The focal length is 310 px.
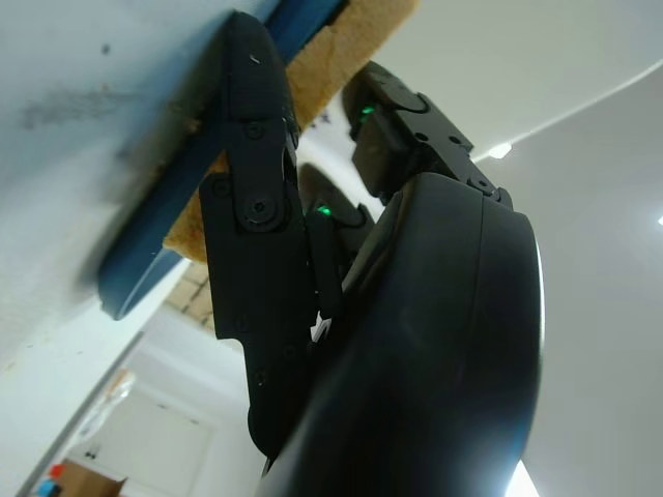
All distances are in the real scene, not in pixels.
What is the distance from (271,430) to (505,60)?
0.25 m

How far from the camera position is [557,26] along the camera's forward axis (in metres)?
0.17

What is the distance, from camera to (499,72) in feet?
0.69

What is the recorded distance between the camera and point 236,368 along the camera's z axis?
404.0 centimetres

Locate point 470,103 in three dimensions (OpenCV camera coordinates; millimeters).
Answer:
(117, -109, 240)

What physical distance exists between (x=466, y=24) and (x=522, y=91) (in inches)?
2.43

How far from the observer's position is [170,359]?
3931 mm

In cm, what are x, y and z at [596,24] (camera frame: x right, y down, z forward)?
(15.3, -12.1, 16.5)

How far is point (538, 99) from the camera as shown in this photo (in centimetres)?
21.5

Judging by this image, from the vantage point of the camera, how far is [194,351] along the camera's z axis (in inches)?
156.36

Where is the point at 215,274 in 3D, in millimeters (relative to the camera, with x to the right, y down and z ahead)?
(-23, 7, 70)

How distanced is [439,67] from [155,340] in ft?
14.67

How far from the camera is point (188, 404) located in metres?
3.98

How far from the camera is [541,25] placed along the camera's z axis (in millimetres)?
177

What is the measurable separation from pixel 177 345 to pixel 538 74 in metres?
4.45

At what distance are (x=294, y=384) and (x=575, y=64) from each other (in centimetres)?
24.5

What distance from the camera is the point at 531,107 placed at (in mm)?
221
